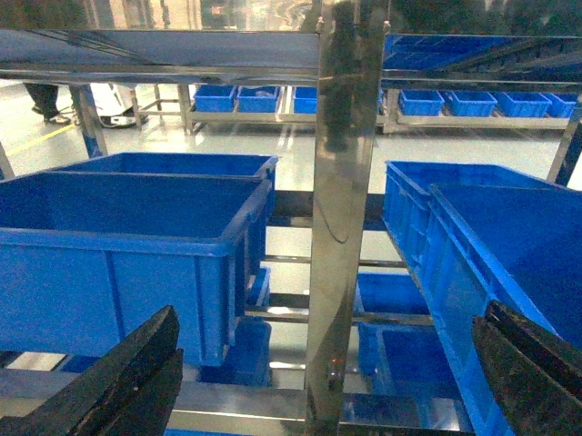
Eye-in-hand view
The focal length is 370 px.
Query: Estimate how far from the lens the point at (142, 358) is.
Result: 3.1 in
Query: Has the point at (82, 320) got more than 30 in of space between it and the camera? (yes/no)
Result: No
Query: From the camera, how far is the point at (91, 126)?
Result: 40.3 in
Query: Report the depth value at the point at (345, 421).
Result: 15.7 in
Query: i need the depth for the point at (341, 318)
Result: 12.3 in
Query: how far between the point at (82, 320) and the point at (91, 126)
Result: 30.2 in
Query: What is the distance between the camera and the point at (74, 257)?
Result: 15.9 in
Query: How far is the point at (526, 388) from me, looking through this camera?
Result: 3.3 in
